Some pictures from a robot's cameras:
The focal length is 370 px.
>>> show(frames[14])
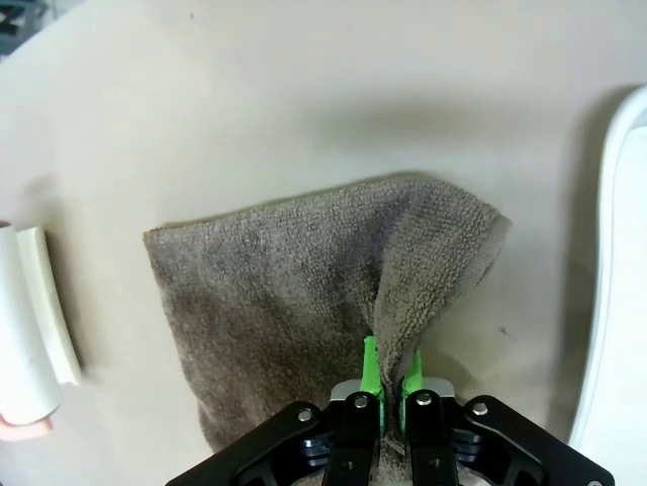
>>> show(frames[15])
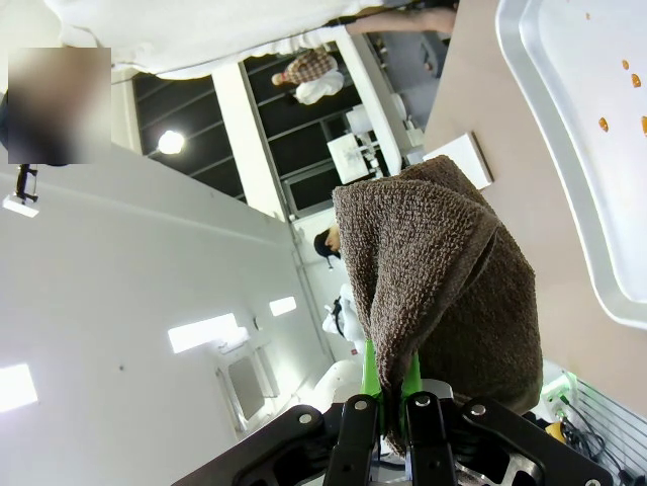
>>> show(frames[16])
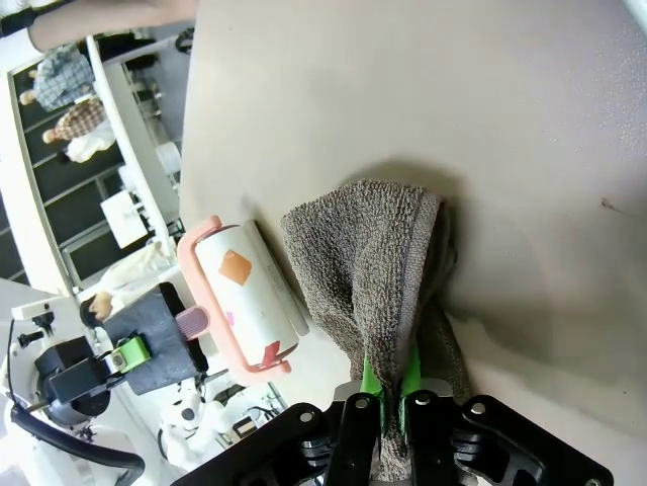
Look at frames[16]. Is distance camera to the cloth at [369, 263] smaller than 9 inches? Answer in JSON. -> {"answer": true}
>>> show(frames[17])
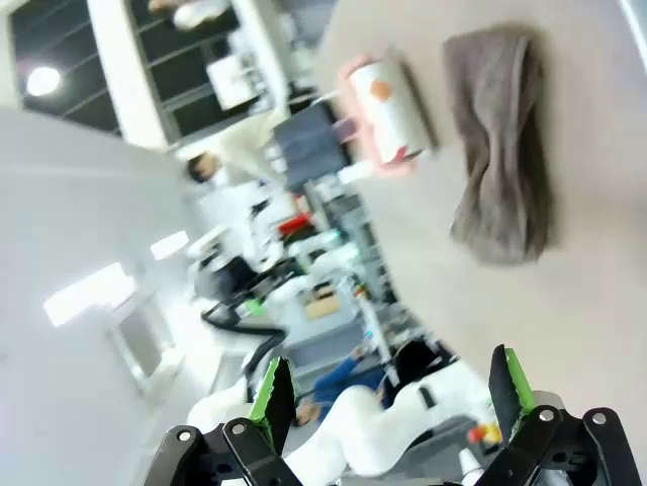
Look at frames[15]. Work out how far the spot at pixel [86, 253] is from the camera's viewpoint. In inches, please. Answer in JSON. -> {"answer_in": 73.7}
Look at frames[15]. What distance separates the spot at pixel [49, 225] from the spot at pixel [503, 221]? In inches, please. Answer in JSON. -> {"answer_in": 81.6}
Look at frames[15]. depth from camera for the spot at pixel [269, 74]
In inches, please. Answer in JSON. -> {"answer_in": 226.6}
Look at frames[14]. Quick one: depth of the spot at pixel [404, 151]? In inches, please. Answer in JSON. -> {"answer_in": 5.3}
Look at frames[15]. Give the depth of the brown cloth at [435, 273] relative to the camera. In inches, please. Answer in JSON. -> {"answer_in": 4.5}
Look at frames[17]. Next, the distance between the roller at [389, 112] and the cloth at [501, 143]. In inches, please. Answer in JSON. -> {"answer_in": 6.9}
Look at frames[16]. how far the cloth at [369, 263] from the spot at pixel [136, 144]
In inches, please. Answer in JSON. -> {"answer_in": 61.7}
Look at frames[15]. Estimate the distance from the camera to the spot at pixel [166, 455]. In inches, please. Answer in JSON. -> {"answer_in": 72.7}
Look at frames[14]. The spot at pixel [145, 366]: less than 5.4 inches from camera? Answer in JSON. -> {"answer": false}
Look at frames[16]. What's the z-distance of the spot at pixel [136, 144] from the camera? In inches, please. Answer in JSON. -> {"answer_in": 54.8}
